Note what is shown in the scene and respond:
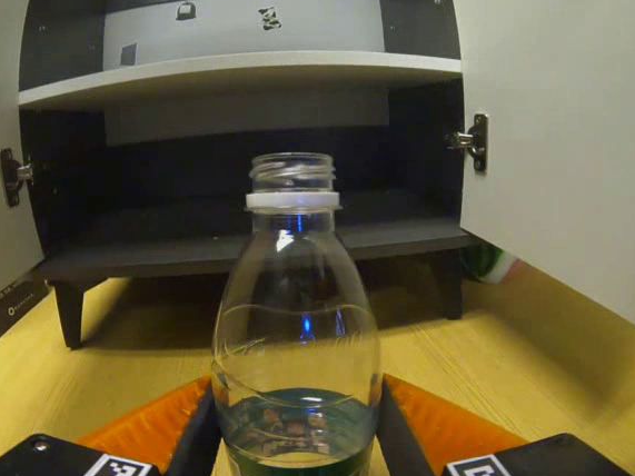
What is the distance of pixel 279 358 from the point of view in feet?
0.332

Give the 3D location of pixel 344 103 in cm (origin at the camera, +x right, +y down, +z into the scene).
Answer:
(4.5, -24.1, 52.7)

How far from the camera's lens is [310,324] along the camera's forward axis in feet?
0.338

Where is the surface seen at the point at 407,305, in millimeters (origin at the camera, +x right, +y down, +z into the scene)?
(115, 97, 435)

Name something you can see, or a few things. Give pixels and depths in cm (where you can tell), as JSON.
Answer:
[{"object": "cabinet shelves", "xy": [239, 77]}, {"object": "small dark box", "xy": [1, 311], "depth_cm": 32.8}]

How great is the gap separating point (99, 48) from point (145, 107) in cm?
17.1

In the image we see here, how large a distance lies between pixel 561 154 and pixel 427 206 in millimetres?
224

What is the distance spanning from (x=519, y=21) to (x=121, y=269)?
1.426 ft

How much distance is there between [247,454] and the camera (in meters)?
0.104

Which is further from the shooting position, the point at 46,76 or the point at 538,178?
the point at 46,76

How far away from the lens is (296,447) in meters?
0.100

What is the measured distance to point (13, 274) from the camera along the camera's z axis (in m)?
0.234

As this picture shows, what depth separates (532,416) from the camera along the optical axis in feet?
0.780

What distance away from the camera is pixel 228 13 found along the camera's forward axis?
0.474 meters

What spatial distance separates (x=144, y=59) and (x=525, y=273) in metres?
0.743

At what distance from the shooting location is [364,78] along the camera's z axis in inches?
14.57

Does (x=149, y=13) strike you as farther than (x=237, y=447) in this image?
Yes

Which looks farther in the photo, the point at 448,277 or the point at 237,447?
the point at 448,277
